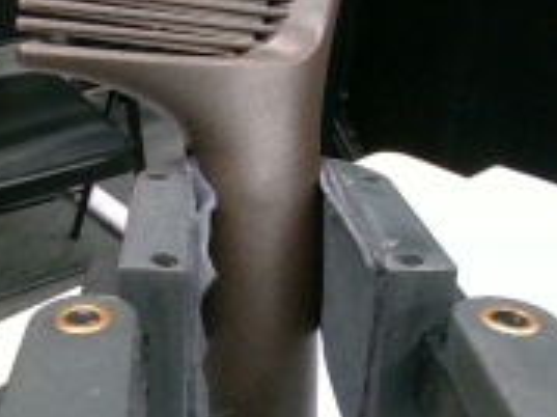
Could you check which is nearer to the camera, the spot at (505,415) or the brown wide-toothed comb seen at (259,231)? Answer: spot at (505,415)
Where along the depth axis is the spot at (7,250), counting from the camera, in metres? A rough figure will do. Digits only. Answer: 1.47
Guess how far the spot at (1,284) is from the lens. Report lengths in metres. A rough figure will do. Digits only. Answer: 1.37
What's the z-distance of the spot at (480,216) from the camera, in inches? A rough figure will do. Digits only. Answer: 19
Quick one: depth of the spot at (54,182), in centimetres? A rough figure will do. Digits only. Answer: 99
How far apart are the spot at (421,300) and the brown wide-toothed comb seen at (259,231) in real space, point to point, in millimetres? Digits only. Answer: 29
